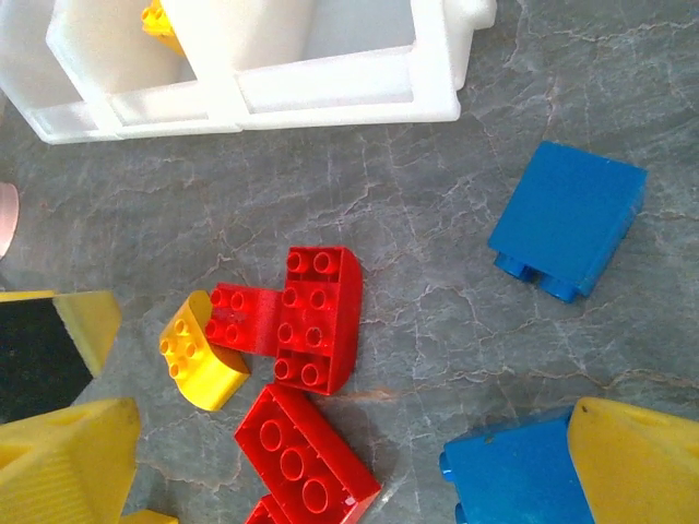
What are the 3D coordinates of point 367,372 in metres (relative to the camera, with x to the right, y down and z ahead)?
(0.006, 0.051, 0.192)

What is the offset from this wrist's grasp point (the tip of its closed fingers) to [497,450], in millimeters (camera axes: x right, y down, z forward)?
(43, 23, 35)

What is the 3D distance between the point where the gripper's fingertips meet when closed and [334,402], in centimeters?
11.0

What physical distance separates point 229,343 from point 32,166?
38.1cm

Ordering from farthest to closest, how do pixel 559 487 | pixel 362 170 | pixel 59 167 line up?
pixel 59 167
pixel 362 170
pixel 559 487

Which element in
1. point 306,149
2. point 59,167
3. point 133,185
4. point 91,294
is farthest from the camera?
point 59,167

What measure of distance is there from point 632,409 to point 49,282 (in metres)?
0.432

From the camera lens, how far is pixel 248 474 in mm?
218

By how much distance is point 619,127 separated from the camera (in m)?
0.154

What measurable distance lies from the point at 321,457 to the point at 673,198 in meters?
0.159

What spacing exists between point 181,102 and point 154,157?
97 millimetres

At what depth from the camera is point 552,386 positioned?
15.1 cm

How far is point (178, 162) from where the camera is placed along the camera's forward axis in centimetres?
29.9

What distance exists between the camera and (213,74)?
0.671ft

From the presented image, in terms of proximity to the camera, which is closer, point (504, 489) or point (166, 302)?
point (504, 489)

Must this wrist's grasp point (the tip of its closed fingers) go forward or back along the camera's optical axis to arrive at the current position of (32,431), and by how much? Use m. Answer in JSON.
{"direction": "back", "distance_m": 0.019}

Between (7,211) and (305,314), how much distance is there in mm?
411

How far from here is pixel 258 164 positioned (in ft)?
0.834

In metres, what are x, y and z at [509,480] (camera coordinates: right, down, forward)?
(0.046, 0.066, 0.125)

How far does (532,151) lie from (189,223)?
211 mm

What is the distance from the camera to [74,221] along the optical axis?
0.366 m

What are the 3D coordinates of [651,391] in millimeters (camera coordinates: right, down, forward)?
(96, 43, 136)

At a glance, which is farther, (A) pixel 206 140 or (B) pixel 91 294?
(A) pixel 206 140

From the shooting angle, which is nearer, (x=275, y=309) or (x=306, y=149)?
(x=275, y=309)

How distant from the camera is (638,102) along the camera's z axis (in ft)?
0.500

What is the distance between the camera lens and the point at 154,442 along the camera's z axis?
0.260m

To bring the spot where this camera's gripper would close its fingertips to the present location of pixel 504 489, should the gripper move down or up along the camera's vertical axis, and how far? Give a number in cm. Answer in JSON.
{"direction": "down", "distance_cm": 3.3}
